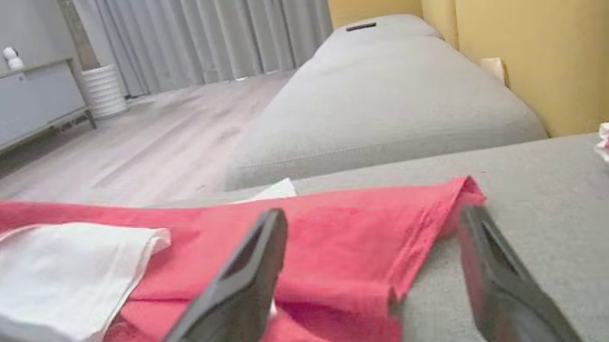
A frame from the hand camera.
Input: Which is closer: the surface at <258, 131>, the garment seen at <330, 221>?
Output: The garment seen at <330, 221>
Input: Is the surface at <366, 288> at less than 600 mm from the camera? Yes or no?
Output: Yes
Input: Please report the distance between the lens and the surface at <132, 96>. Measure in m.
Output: Roughly 4.292 m
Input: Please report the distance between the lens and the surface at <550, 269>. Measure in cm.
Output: Roughly 24.7 cm
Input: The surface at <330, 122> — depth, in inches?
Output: Roughly 29.4 in
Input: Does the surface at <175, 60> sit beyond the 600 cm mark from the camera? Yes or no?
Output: No
